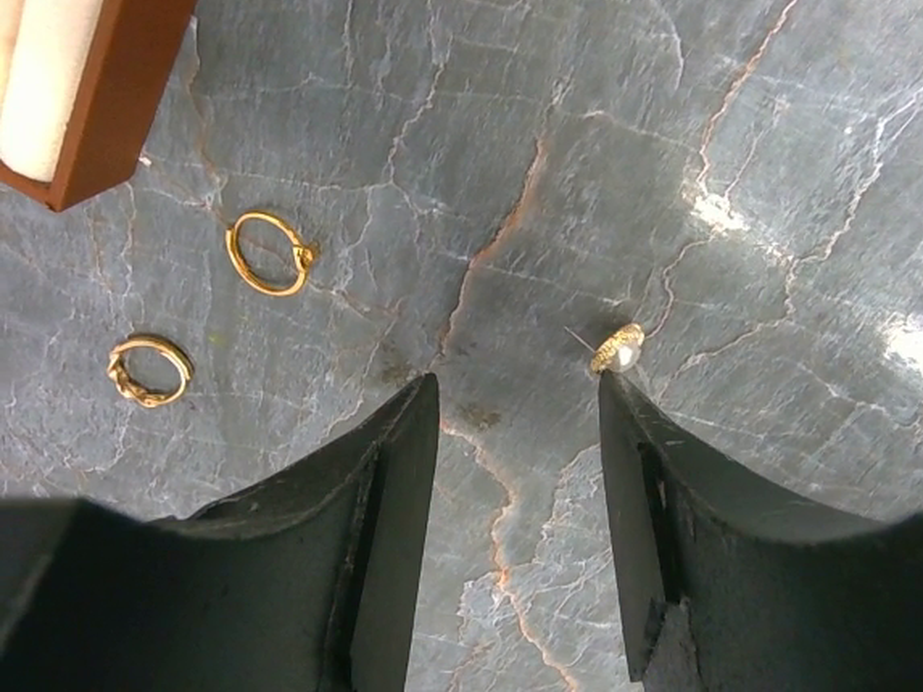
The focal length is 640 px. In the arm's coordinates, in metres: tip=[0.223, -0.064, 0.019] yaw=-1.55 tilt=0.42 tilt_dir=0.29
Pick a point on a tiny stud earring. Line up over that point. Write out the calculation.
Tiny stud earring: at (617, 354)
Going straight down, the gripper lands at: (524, 361)
Gap right in the image ~ 0.023 m
Gap up in the image ~ 0.005 m
Image right, in the arm's axes = (cos(yaw), sin(yaw)) = (cos(-1.55), sin(-1.55)) = (0.021, -1.000)
Image up, in the arm's axes = (-sin(yaw), cos(yaw)) = (1.000, 0.021)
Move = gap right * image right + gap up * image up = 0.023 * (0.021, -1.000) + 0.005 * (1.000, 0.021) = (0.005, -0.023) m
Target = tip + move = (0.223, -0.064) + (0.005, -0.023) = (0.228, -0.087) m
Length of the move = sqrt(0.005**2 + (-0.023)**2) = 0.024 m
Already lined up (within 0.02 m)? 0.024 >= 0.02, so no
